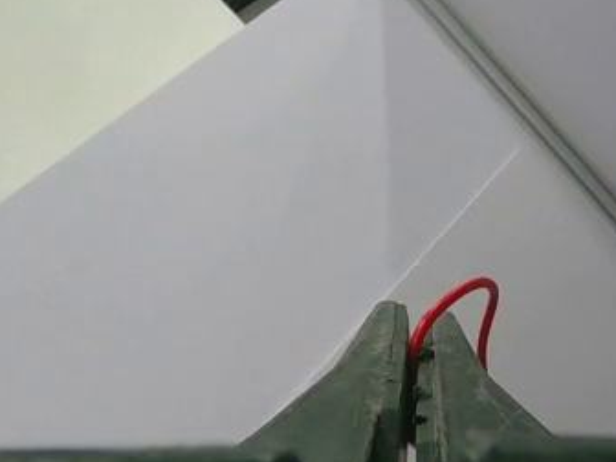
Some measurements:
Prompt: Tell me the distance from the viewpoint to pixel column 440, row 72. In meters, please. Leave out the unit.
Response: 1.076

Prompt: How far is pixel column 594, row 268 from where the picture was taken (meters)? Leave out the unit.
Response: 1.076

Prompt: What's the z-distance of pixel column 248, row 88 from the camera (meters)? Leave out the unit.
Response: 0.955

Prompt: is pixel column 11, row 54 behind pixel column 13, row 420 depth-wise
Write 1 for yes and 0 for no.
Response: 1

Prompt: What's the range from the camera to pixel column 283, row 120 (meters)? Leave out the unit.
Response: 0.962

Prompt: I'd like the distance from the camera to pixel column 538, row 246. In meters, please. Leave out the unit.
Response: 1.053

